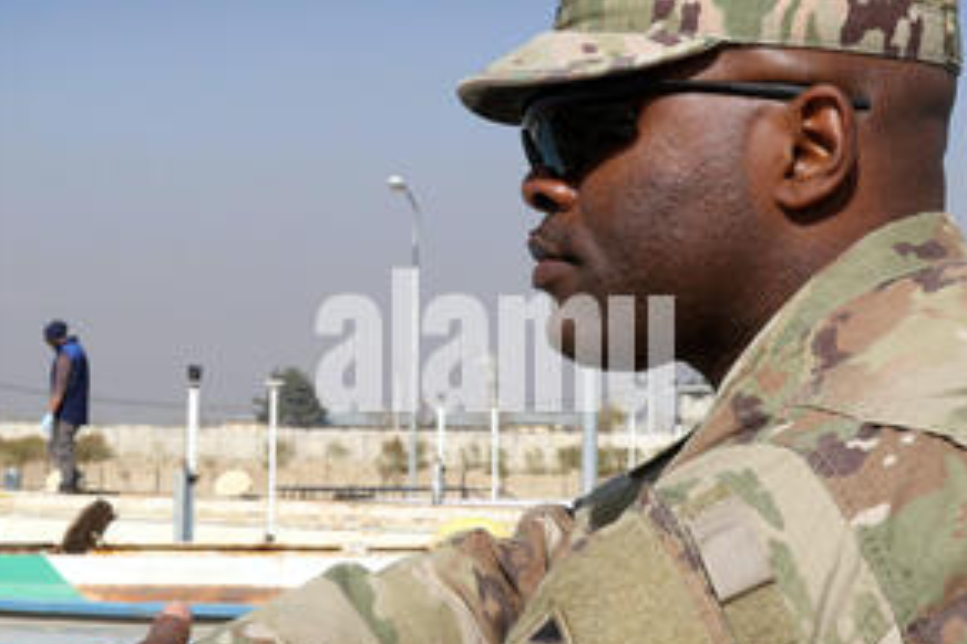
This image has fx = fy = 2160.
Q1. Quick one: depth of the black sunglasses near (619, 117)? Answer in cm. Digits only.
A1. 100.8

Q2. Longest side of the black sunglasses near (619, 117) — how long? Answer in cm. Digits only.
A2. 16.2

